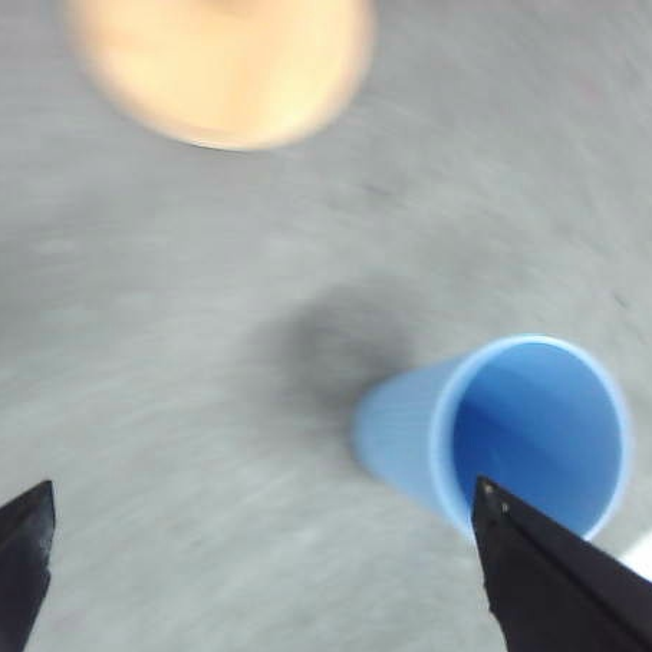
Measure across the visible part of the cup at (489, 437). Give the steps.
Actual size ≈ 12.9 cm
Endpoints: (352, 439), (629, 435)
Apparent size = sqrt((629 - 352)^2 + (439 - 435)^2) = 277 px
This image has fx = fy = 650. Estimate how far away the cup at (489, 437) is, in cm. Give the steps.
Depth = focal length * actual size / apparent size = 650 * 12.9 / 277 = 30.3 cm
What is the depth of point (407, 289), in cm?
36.3
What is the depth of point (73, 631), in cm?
30.1
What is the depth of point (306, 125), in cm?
35.5
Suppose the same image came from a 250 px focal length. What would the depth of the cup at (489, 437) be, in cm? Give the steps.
Depth = focal length * actual size / apparent size = 250 * 12.9 / 277 = 11.6 cm
